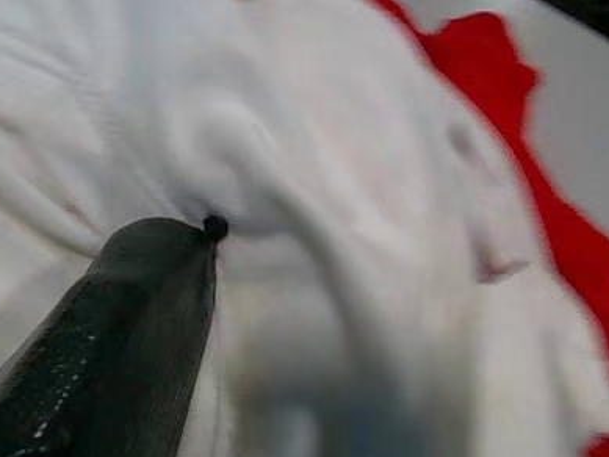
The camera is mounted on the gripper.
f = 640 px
If I'm looking through this camera, how far away is pixel (273,17) (cm)? Roughly is fine.
12 cm
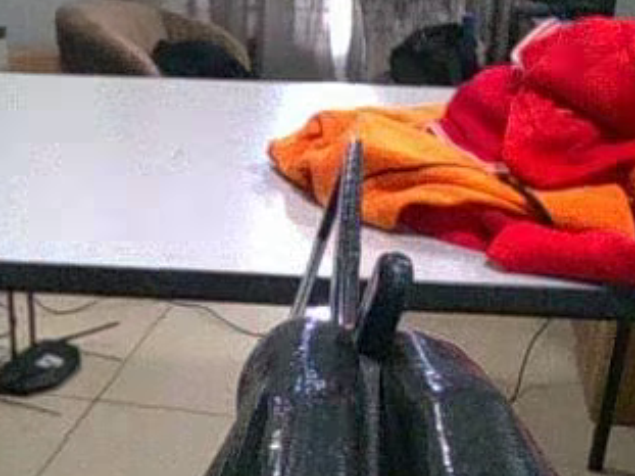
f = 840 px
If I'm looking through this camera, how far away is pixel (307,415) (cm)? Roughly is fine.
7 cm
